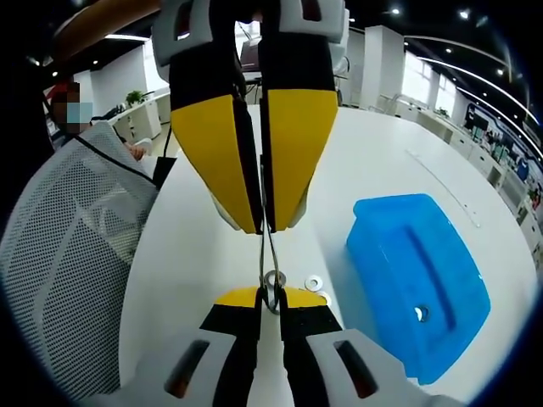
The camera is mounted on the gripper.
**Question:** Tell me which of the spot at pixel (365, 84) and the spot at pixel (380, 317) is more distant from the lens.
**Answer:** The spot at pixel (365, 84)

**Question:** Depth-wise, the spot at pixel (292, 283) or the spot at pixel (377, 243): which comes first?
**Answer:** The spot at pixel (377, 243)

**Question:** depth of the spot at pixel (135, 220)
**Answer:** 19.1 centimetres

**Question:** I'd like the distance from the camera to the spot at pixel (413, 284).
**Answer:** 13.0 centimetres

